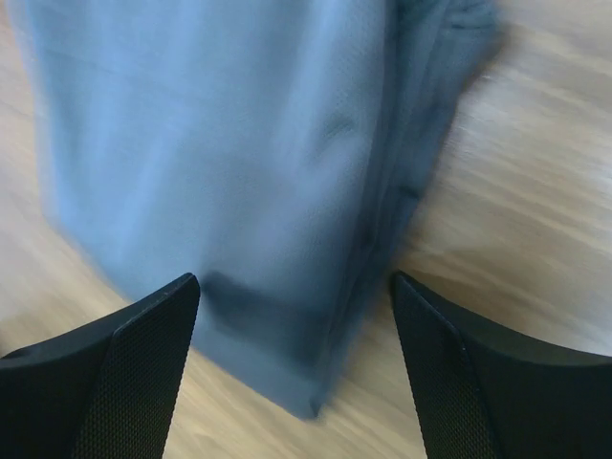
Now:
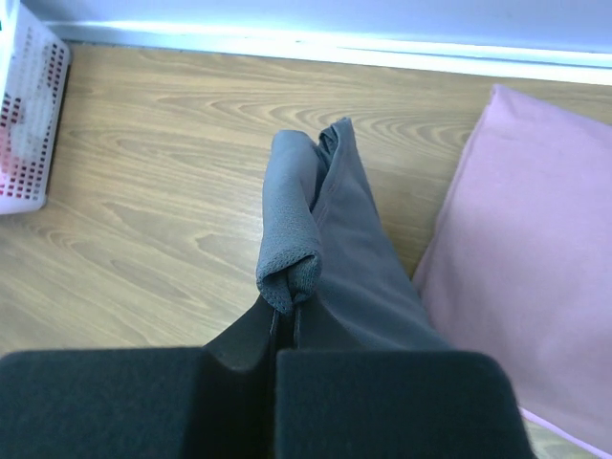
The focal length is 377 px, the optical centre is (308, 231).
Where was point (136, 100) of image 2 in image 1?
out of view
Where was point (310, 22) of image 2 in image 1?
out of view
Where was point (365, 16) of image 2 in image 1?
out of view
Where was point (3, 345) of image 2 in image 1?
out of view
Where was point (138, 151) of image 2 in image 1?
out of view
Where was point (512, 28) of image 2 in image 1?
out of view
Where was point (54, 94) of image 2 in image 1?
out of view
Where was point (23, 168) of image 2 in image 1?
out of view
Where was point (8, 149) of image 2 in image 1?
out of view
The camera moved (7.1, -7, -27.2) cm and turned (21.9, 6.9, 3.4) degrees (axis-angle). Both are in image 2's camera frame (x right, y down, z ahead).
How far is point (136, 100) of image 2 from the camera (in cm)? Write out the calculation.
Match in image 1: out of view, so can't triangulate
Estimated depth ≈ 54.1 cm
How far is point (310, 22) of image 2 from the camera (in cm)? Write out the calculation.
Match in image 1: out of view, so can't triangulate
Estimated depth ≈ 40.4 cm
